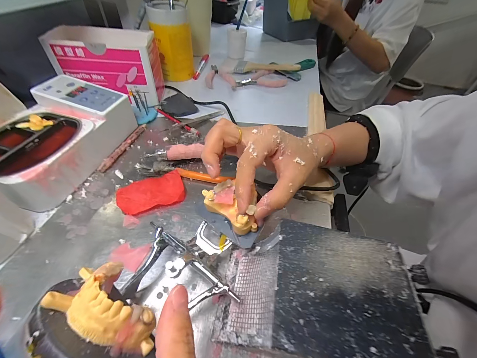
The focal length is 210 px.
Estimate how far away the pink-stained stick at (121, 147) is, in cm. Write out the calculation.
Edge pixels: (98, 171), (146, 124)
Real size across the view ≈ 10.3 cm
Size in pixels = √((146 − 98)² + (171 − 124)²) = 67 px
Distance from the camera = focal length × real size / size in pixels = 210 × 10.3 / 67 = 32.3 cm
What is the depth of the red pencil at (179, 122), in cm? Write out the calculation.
Edge pixels: (156, 110), (199, 134)
Real size across the view ≈ 9.0 cm
Size in pixels = √((199 − 156)² + (134 − 110)²) = 49 px
Distance from the camera = focal length × real size / size in pixels = 210 × 9.0 / 49 = 38.6 cm
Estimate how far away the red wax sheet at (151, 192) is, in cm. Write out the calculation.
Edge pixels: (116, 204), (184, 184)
Real size across the view ≈ 9.2 cm
Size in pixels = √((184 − 116)² + (204 − 184)²) = 71 px
Distance from the camera = focal length × real size / size in pixels = 210 × 9.2 / 71 = 27.2 cm
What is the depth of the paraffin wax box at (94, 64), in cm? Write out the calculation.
Edge pixels: (49, 60), (162, 69)
Real size across the view ≈ 20.9 cm
Size in pixels = √((162 − 49)² + (69 − 60)²) = 113 px
Distance from the camera = focal length × real size / size in pixels = 210 × 20.9 / 113 = 38.8 cm
